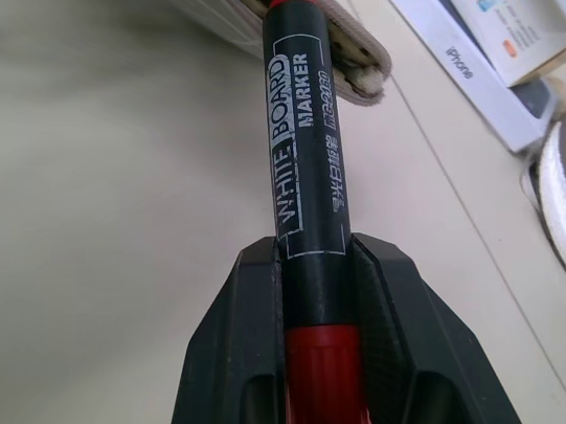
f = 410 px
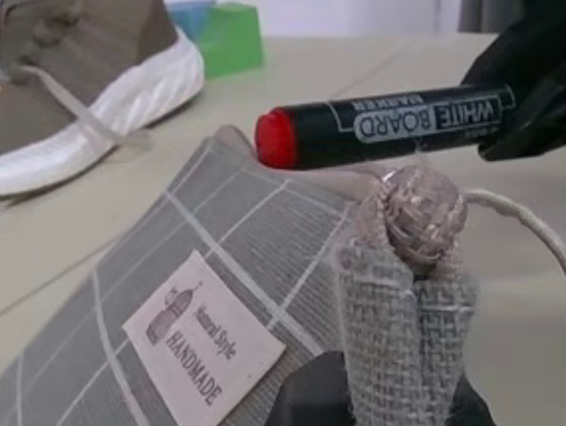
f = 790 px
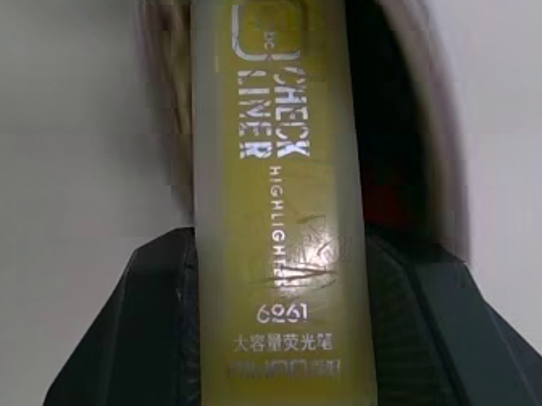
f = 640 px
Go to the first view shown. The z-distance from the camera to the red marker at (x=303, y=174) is 93 mm.
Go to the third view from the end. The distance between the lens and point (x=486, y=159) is 330 mm.
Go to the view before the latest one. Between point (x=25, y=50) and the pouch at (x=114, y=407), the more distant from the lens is point (x=25, y=50).
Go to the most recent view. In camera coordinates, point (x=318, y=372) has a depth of 82 mm.
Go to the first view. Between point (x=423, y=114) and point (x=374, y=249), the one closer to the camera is point (x=374, y=249).
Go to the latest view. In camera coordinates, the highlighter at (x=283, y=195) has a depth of 87 mm.
